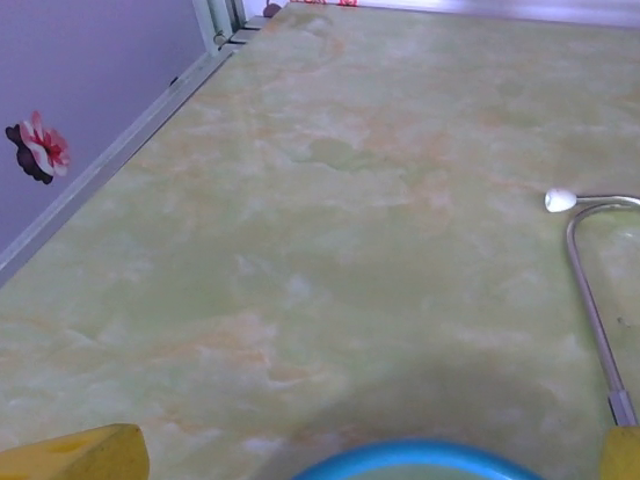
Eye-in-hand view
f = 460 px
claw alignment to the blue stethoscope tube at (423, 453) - right 0.02 m, down 0.05 m
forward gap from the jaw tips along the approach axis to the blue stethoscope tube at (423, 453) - 0.03 m
